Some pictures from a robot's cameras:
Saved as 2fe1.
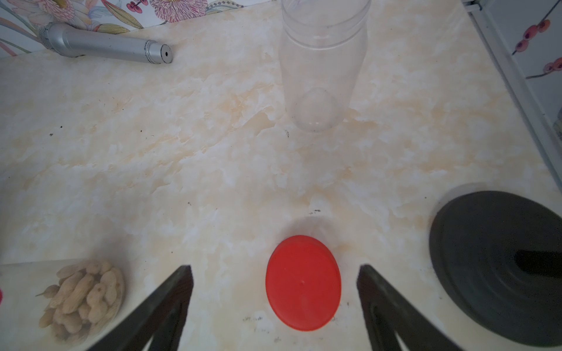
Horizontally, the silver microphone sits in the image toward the left.
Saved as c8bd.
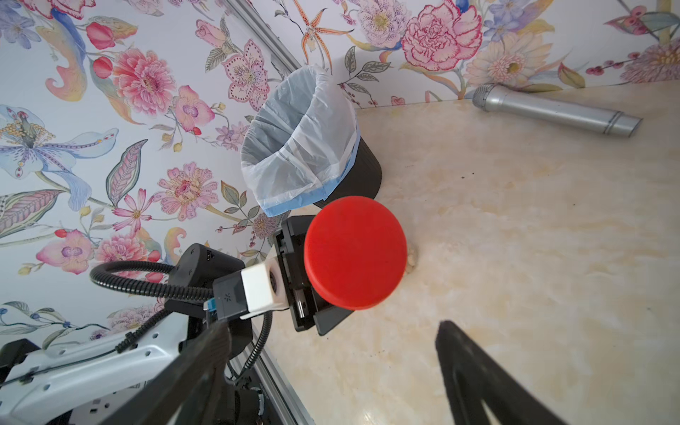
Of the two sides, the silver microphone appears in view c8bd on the right.
